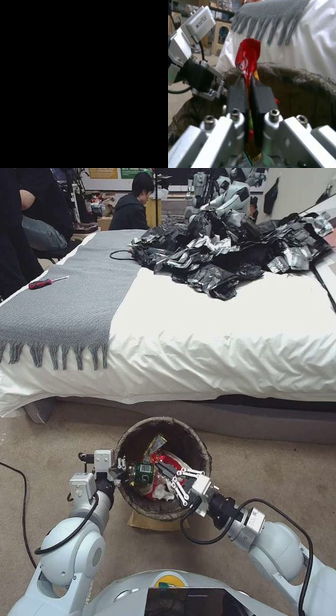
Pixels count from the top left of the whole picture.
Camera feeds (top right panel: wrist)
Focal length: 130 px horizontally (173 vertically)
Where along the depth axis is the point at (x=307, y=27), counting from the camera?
I'd say 392 millimeters.

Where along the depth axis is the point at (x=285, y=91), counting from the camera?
I'd say 197 millimeters.

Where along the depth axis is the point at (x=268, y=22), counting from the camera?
I'd say 518 millimeters.

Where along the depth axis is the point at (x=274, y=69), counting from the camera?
I'd say 197 millimeters.

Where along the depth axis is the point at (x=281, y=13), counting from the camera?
I'd say 472 millimeters.

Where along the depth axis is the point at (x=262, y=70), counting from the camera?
I'd say 199 millimeters.

